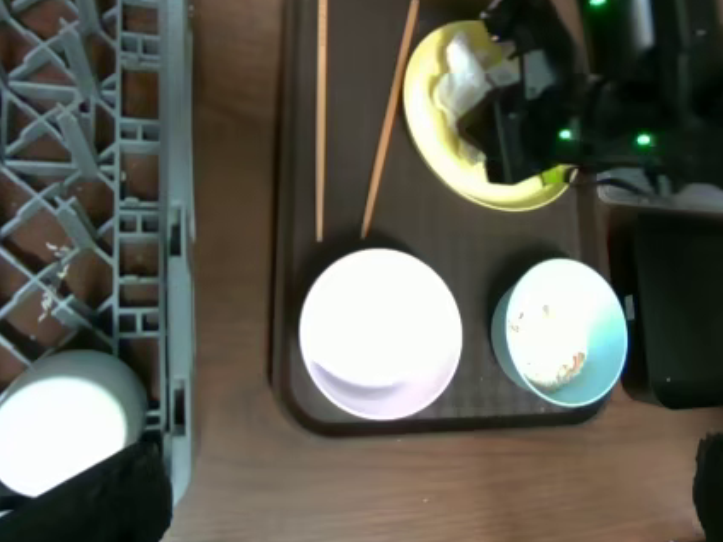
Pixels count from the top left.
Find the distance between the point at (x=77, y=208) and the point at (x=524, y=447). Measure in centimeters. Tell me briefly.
That's roughly 38.1 centimetres.
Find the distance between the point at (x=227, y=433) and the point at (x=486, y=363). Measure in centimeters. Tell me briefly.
That's roughly 21.1 centimetres.
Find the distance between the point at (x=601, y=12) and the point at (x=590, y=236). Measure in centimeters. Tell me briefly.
That's roughly 26.6 centimetres.
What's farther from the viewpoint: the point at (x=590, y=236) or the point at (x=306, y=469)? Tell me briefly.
The point at (x=590, y=236), by depth.
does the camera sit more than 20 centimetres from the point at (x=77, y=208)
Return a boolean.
True
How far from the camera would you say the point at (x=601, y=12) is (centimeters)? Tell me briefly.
The camera is 29.2 centimetres from the point at (x=601, y=12).
